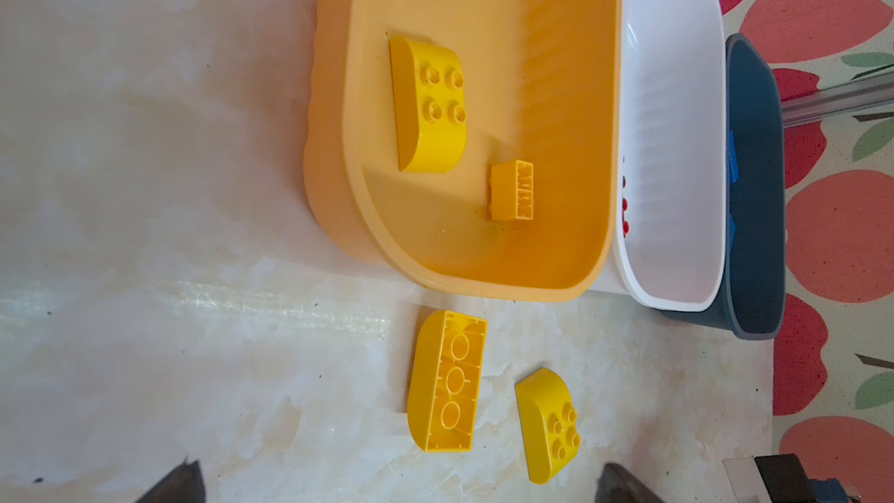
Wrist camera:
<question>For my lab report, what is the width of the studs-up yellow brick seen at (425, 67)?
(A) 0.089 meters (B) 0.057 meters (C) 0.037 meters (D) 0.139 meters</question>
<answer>C</answer>
